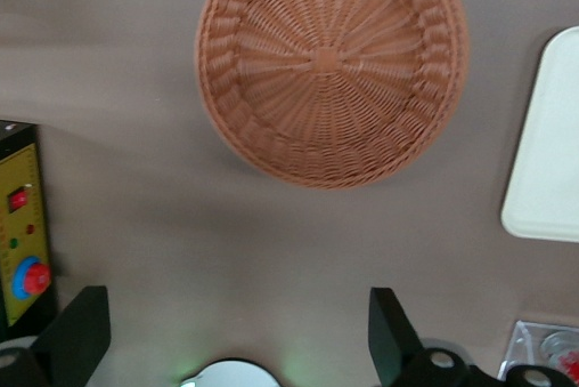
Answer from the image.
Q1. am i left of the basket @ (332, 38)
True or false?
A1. true

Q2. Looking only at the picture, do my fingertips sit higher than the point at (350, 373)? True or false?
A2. True.

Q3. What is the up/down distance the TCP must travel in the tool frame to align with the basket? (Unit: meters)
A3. I'd say 0.124 m up.

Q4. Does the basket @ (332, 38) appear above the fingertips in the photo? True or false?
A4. True.

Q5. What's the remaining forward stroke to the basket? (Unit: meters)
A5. 0.374 m in the pointing direction.

